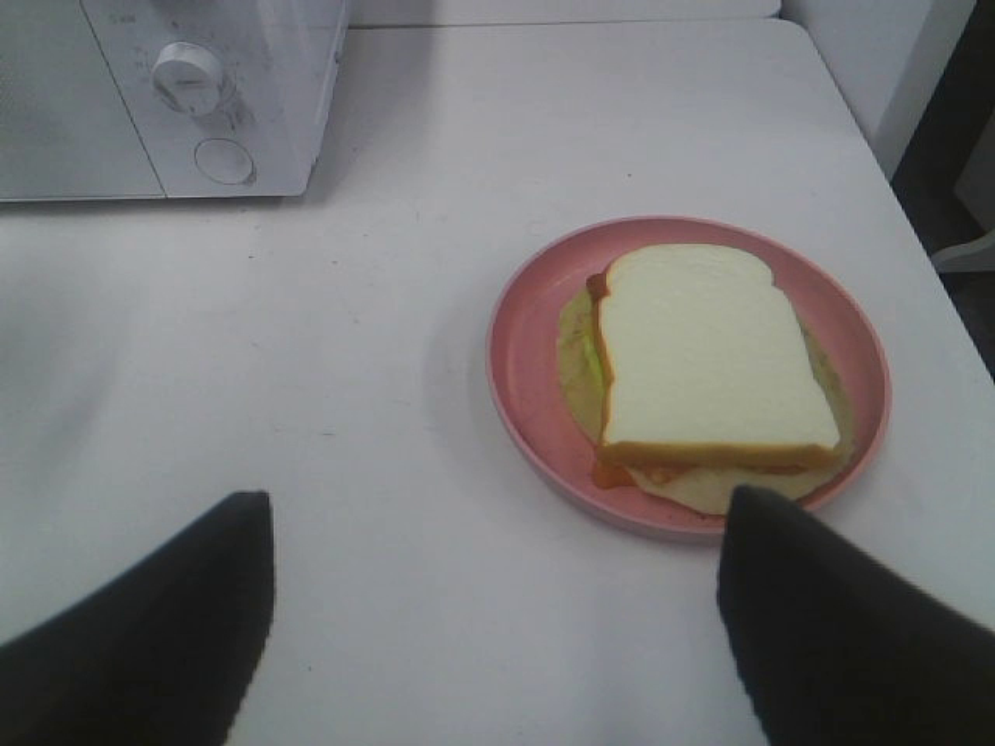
How far am I from the sandwich at (715, 366), measured at the fingertips in millimetres? Number only.
Answer:
270
The round pink plate at (521, 358) sits on which side of the fingers, left or right?
Answer:
right
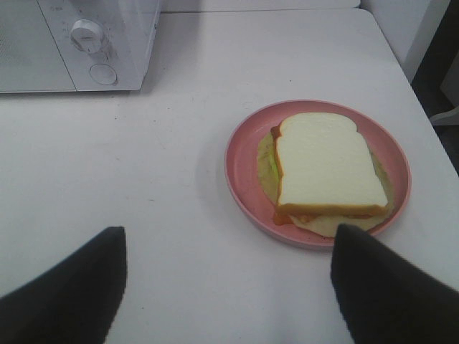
How far am I from the sandwich at (326, 173), measured at the fingertips in millimetres? Number only.
Answer:
265
The pink plate at (244, 161) sits on which side of the fingers, left or right?
Answer:
right
